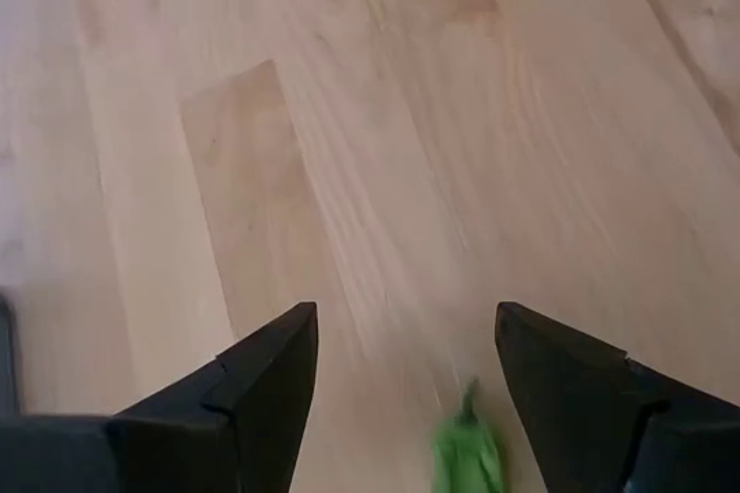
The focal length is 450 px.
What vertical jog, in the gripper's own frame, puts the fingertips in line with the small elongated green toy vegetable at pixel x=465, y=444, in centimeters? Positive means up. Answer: -4.8
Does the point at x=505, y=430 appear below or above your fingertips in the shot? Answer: below
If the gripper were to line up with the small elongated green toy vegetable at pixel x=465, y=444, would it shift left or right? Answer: right
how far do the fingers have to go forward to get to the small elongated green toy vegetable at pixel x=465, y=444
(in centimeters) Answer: 1.2
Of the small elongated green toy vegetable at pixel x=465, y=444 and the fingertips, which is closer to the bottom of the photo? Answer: the small elongated green toy vegetable at pixel x=465, y=444
